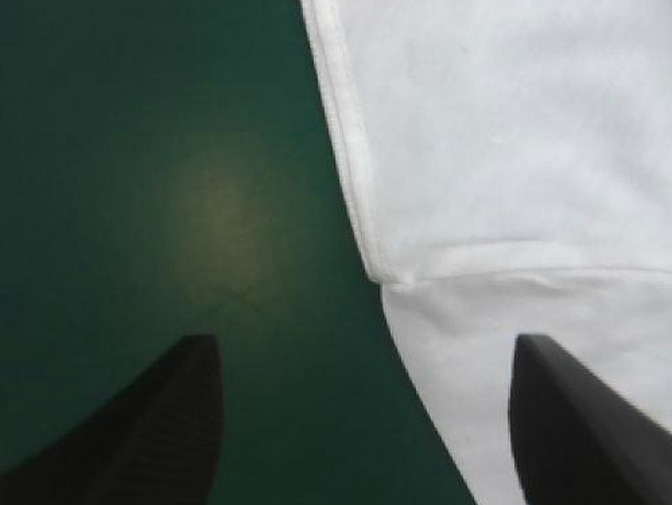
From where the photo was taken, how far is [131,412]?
91mm

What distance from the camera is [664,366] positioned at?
0.184m

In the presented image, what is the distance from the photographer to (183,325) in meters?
0.223

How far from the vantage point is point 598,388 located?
0.314 feet

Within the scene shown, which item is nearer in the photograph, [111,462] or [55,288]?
[111,462]

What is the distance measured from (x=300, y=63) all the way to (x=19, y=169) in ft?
0.326

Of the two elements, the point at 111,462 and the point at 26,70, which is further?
the point at 26,70

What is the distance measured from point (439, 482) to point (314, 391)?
1.94 inches

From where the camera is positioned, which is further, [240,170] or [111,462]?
[240,170]

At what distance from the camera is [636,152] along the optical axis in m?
0.176

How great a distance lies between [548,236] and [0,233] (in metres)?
0.175

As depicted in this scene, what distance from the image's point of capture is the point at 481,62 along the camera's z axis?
6.93 inches

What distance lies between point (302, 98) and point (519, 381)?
0.371 ft

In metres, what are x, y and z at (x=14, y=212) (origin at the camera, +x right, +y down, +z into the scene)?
(-0.105, -0.014, 0.224)

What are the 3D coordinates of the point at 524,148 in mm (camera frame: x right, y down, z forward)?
(51, -28, 178)

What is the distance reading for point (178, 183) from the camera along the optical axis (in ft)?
0.688

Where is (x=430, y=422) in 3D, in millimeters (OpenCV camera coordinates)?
(30, 53, 214)

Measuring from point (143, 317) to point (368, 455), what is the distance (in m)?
0.086

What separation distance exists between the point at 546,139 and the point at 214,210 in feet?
0.334

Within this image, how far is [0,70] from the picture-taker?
21.2 centimetres

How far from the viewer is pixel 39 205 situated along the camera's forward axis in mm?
221
